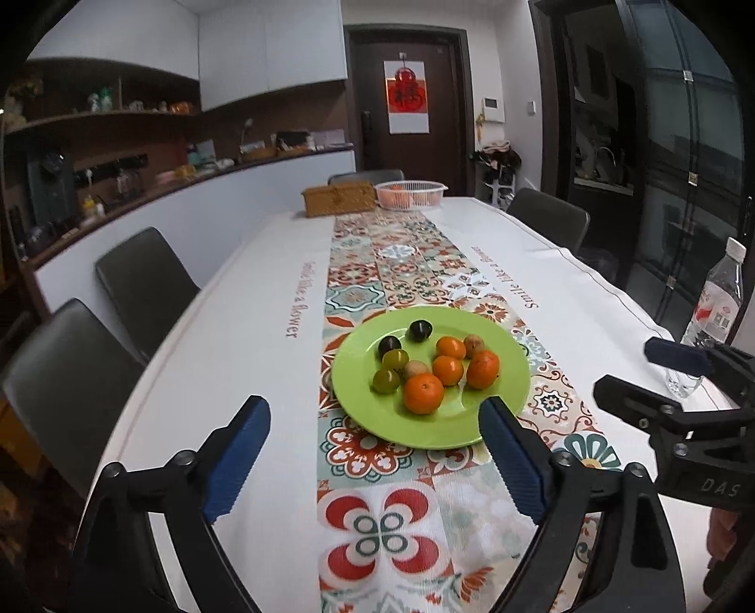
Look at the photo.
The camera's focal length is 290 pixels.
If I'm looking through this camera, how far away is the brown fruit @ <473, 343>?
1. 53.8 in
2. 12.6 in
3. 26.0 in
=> 2
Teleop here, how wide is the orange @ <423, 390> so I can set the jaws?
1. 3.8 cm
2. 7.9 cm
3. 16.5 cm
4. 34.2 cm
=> 1
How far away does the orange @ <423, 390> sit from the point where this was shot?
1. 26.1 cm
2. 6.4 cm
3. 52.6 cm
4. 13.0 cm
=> 1
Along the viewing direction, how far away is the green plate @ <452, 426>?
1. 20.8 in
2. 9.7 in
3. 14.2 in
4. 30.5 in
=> 2
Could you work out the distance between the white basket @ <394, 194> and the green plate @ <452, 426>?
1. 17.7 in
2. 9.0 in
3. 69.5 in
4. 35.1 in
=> 4
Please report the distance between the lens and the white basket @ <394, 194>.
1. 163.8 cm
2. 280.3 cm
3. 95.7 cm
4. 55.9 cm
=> 3
